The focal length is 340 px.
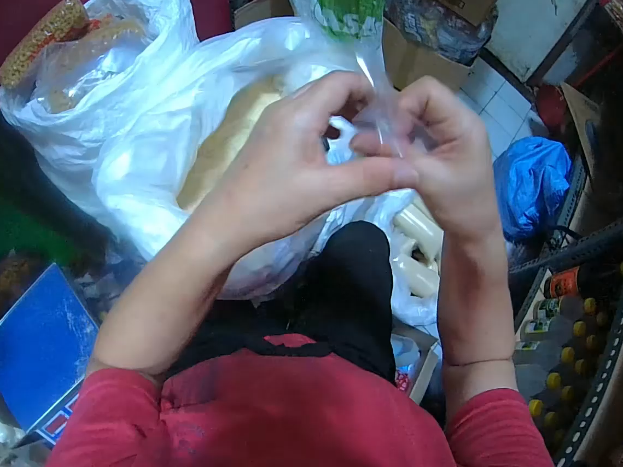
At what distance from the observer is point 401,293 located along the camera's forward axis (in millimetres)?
676

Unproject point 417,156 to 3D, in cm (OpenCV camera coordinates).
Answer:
(6.4, -4.5, 19.1)

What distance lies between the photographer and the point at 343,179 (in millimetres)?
181

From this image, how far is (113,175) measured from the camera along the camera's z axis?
32.0 centimetres

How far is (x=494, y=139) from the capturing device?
1.303 m

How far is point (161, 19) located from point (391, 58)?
93.3cm

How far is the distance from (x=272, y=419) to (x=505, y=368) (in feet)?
0.773

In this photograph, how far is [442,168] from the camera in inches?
7.44

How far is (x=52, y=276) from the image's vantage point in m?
0.511

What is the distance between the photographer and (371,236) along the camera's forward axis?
653 millimetres

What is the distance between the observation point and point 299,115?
174 millimetres

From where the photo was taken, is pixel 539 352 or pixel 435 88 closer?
pixel 435 88

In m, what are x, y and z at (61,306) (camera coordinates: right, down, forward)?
(-0.464, 0.140, 0.493)

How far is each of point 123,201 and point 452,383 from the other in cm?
41.2

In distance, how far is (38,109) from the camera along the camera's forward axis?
0.326 meters

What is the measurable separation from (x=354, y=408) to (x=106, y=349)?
0.717 ft

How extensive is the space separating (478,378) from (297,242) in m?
0.263

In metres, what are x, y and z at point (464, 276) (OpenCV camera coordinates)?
(0.124, 0.033, 0.249)

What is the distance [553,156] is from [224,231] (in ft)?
3.796
